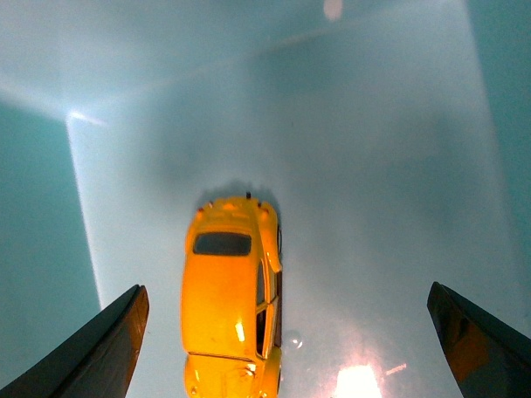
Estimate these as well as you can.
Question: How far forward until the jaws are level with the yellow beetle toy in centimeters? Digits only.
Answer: 3

